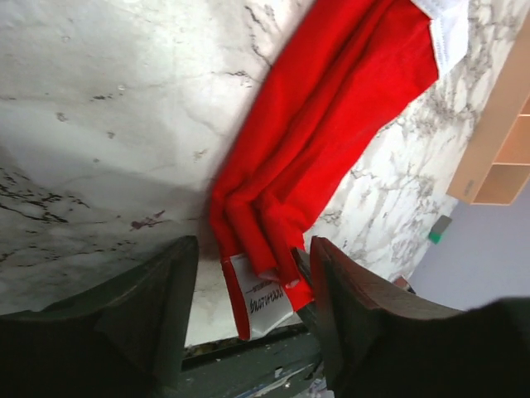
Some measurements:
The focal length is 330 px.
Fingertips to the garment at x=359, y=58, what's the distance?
9.7 centimetres.
